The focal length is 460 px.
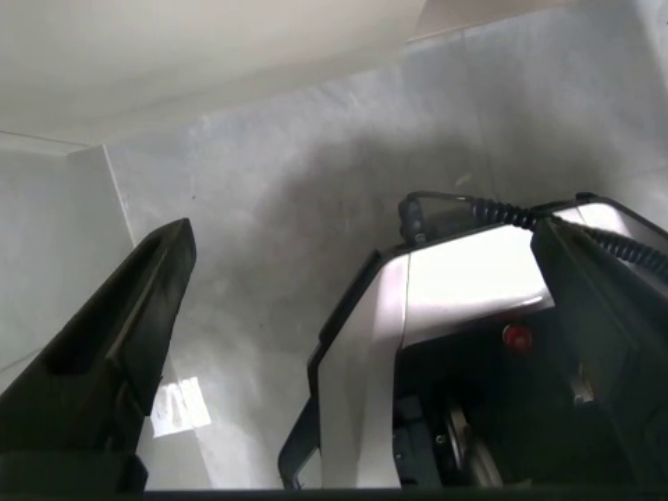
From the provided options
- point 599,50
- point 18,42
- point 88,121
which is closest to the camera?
point 18,42

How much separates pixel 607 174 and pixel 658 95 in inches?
4.89

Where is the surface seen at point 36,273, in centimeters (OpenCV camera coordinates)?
(-31.3, 2.4, 47.3)

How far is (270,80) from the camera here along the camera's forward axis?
1.502ft

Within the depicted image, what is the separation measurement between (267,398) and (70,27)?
0.645 m

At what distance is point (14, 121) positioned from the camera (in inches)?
14.67

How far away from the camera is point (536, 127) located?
645 mm

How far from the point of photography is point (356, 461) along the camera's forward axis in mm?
499

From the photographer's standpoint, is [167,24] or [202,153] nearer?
[167,24]

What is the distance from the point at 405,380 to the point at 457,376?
0.056 metres

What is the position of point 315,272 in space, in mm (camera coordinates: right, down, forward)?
(-29, 34, 706)

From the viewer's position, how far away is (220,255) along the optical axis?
27.29 inches

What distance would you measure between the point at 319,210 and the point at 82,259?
323mm

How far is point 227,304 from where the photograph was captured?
0.717 meters

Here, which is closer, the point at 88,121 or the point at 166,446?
the point at 88,121

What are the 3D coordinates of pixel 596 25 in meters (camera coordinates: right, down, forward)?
(0.355, -0.304, 0.612)

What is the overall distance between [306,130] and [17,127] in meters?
0.357

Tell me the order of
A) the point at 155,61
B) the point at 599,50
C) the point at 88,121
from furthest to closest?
the point at 599,50
the point at 88,121
the point at 155,61

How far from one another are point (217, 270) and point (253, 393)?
8.86 inches

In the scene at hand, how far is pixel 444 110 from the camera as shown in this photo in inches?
25.37

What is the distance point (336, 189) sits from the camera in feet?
2.205

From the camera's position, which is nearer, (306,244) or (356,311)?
(356,311)

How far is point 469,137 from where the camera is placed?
2.142ft
